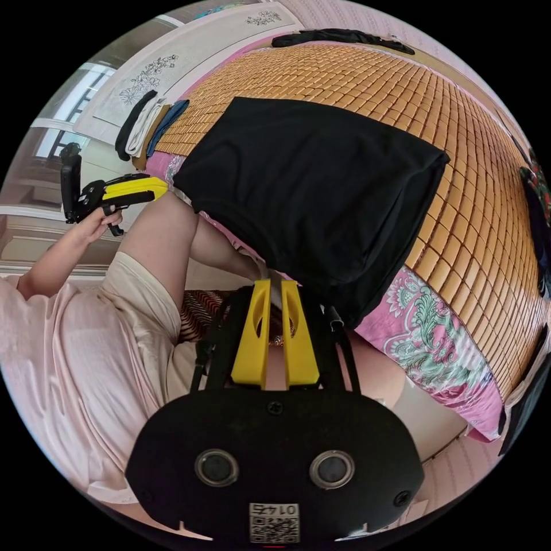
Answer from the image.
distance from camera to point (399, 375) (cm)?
18.9
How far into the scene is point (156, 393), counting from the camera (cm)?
17.1
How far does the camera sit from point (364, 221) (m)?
0.170
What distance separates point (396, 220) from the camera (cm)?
16.0
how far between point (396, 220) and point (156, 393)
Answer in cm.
42.1
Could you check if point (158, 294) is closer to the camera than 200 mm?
no
